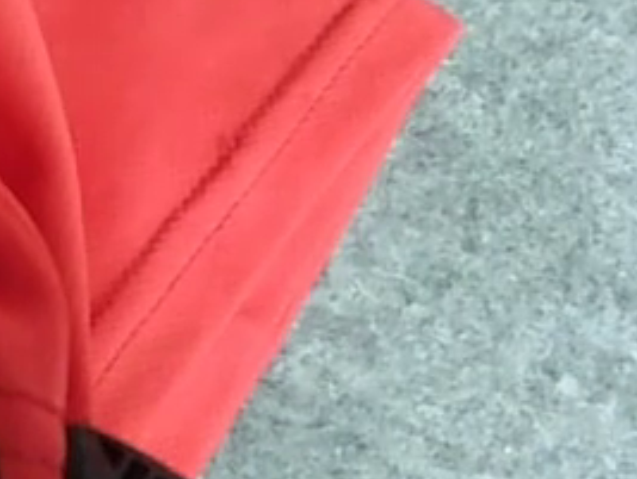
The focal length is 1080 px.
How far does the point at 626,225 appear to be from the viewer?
0.787 feet

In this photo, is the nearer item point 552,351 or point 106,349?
point 106,349

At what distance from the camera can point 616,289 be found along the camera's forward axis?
0.236m

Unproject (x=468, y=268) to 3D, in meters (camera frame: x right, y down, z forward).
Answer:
(0.030, 0.006, 0.225)

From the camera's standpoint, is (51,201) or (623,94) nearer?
(51,201)

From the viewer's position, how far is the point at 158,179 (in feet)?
0.561

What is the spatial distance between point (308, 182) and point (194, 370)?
3.7cm

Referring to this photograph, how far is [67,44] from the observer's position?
0.168 metres

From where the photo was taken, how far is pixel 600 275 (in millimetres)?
235

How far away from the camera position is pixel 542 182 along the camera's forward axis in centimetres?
23.5

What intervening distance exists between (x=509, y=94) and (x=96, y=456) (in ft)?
0.480

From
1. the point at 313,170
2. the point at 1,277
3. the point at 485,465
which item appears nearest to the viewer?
the point at 1,277

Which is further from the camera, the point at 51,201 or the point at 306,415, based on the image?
the point at 306,415

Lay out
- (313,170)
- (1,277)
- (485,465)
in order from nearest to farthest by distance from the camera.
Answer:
(1,277) → (313,170) → (485,465)

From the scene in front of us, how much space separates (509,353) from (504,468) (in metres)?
0.022

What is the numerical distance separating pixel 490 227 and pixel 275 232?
0.067 m

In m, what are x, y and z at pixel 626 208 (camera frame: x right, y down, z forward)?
(0.063, -0.006, 0.241)

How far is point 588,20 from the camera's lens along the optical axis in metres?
0.248

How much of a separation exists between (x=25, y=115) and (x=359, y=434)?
0.308ft

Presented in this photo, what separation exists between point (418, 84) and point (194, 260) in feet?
0.180

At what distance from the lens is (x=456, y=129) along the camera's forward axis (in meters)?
0.231

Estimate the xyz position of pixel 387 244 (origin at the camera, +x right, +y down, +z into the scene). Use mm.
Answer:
(13, 1, 219)

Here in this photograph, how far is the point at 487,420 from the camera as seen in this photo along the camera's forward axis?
219mm
